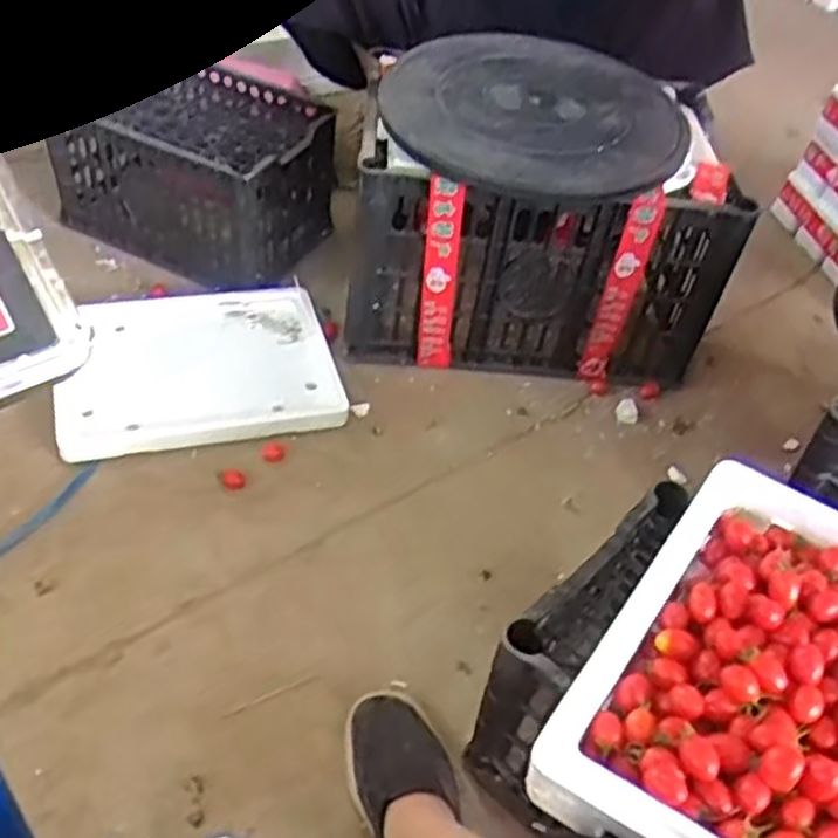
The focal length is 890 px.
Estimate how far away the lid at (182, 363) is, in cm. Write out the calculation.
Endpoints: (52, 387), (330, 350)
Physical size ≈ 37.0 cm
Apparent size = √((330 − 52)² + (387 − 350)²) = 280 px
Depth = focal length × physical size ÷ apparent size = 890 × 37.0 ÷ 280 = 117.6 cm
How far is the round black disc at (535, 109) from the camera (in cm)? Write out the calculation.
Endpoints: (377, 91), (690, 143)
Physical size ≈ 39.8 cm
Apparent size = √((690 − 377)² + (143 − 91)²) = 317 px
Depth = focal length × physical size ÷ apparent size = 890 × 39.8 ÷ 317 = 111.7 cm
